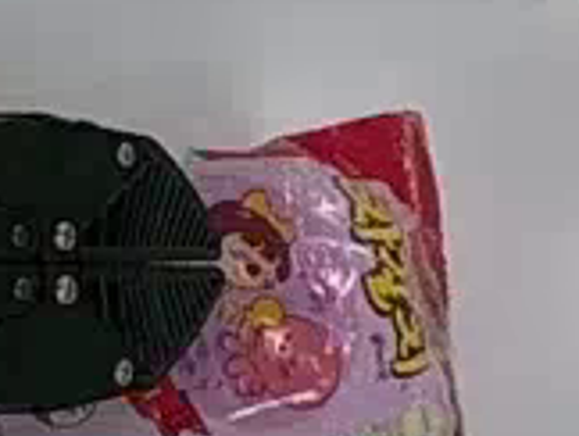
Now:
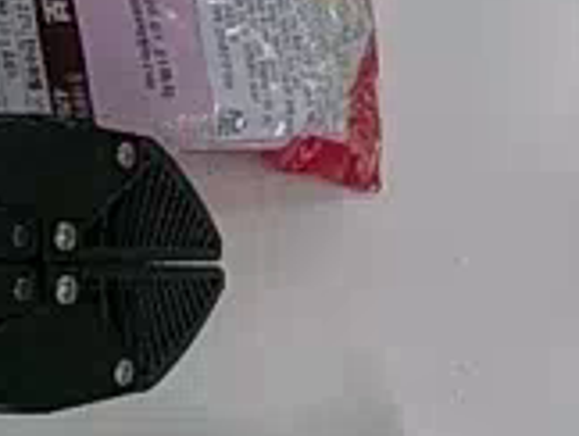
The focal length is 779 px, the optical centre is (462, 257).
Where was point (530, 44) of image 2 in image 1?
out of view
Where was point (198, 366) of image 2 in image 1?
out of view
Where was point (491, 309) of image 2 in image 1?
out of view
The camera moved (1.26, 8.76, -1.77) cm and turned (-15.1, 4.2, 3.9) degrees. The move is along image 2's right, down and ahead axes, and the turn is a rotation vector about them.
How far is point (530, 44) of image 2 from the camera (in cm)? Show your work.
Same point in image 1: out of view, so can't triangulate
Depth by eye ~ 47.4 cm
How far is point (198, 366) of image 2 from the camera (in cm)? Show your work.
Same point in image 1: out of view, so can't triangulate
Depth by eye ~ 26.6 cm
